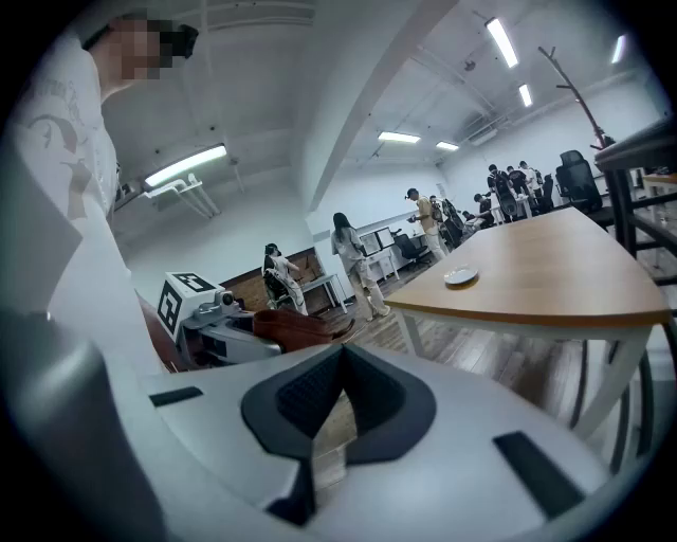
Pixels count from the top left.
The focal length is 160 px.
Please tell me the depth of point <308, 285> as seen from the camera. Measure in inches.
96.5in
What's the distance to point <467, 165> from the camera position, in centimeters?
328.6cm
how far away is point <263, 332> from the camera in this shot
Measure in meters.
0.154m
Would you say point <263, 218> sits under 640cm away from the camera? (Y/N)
Y
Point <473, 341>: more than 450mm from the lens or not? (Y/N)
Y
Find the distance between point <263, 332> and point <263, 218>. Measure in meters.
2.882m
